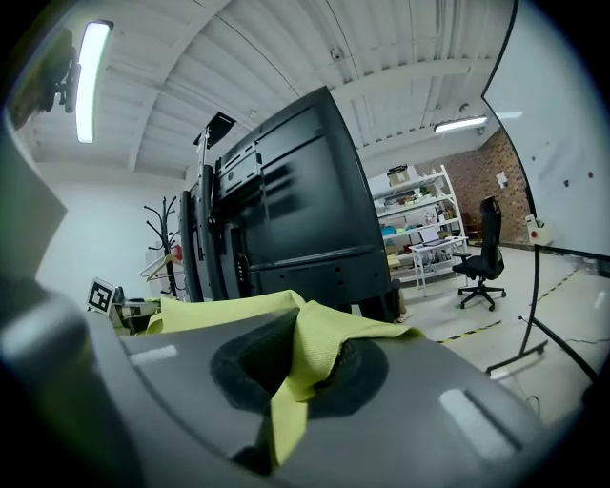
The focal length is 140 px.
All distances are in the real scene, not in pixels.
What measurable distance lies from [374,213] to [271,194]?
0.974 feet

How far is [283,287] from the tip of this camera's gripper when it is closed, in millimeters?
281

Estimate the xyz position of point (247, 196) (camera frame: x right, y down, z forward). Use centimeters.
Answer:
(-18.5, -14.1, 43.4)

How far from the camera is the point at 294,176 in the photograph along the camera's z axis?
387mm

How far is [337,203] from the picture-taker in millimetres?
337

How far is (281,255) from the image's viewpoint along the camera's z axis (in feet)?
1.333

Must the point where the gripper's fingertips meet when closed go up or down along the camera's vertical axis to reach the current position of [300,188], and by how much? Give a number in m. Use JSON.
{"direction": "up", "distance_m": 0.196}

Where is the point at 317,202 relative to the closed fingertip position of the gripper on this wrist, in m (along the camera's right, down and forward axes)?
(0.040, -0.150, 0.252)

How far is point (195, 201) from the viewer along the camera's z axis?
524 mm

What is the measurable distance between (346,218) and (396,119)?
2908mm

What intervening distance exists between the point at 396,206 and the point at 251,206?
284.2 centimetres

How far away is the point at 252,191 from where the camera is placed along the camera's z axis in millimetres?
410

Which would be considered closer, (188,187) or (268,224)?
(268,224)

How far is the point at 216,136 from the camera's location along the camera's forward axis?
585 millimetres

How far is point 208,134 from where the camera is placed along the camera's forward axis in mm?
494

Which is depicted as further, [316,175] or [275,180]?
[275,180]

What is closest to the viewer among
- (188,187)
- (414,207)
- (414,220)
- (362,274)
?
(362,274)

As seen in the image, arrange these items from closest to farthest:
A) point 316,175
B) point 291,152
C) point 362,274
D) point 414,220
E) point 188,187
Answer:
1. point 362,274
2. point 316,175
3. point 291,152
4. point 188,187
5. point 414,220

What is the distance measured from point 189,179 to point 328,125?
102.26 inches

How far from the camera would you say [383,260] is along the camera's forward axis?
0.300m

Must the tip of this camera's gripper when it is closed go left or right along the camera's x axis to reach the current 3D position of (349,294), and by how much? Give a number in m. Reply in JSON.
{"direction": "right", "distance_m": 0.106}

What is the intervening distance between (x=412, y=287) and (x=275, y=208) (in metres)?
2.791

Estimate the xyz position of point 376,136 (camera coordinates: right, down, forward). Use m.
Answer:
(1.388, -2.009, 2.260)

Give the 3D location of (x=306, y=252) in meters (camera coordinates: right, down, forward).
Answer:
(0.004, 0.029, 0.371)

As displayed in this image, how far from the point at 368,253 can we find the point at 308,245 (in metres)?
0.148

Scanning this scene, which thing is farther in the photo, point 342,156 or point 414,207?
point 414,207

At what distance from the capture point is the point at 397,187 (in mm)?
2281
